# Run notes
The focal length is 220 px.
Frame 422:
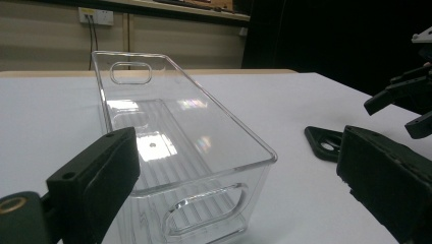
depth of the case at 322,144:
0.325 m
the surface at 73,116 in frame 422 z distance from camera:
0.287 m
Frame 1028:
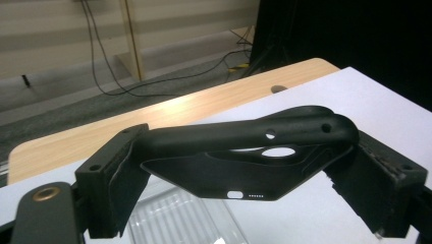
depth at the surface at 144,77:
1.651 m
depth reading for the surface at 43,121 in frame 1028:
1.311 m
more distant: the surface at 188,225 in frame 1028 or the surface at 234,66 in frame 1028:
The surface at 234,66 in frame 1028
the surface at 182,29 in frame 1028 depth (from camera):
1.560 m
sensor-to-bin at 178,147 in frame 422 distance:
0.262 m
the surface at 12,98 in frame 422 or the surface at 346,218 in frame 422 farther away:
The surface at 12,98 in frame 422
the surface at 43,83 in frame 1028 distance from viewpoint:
1.533 m
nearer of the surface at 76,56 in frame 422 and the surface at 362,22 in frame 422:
The surface at 362,22 in frame 422
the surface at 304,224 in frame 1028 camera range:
0.303 m
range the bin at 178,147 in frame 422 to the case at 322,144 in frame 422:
0.211 m
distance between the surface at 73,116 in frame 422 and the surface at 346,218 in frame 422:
0.336 m
